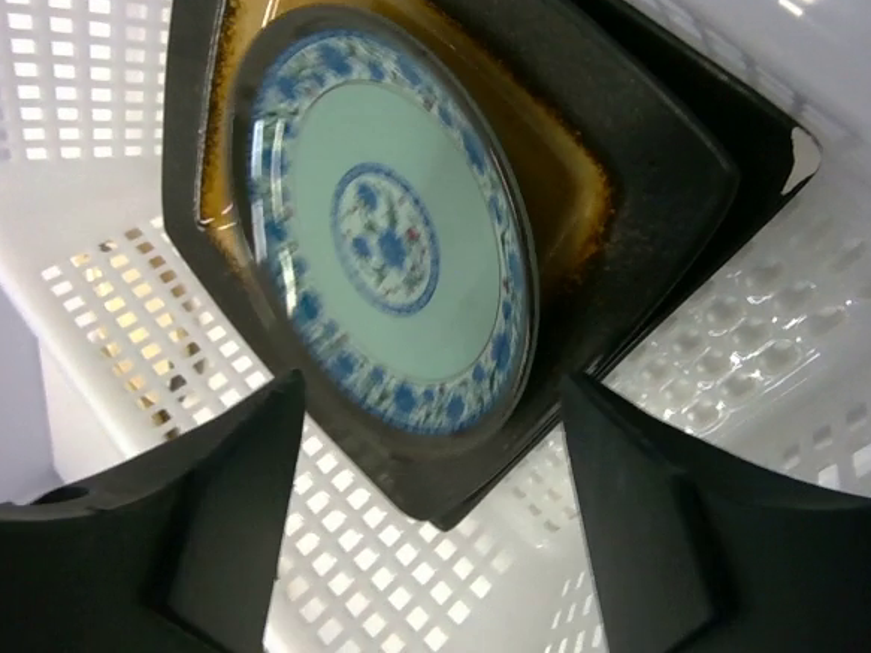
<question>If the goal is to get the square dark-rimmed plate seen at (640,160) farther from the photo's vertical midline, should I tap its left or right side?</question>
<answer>left</answer>
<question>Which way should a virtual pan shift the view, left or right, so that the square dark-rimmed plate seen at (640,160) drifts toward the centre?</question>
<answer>right</answer>
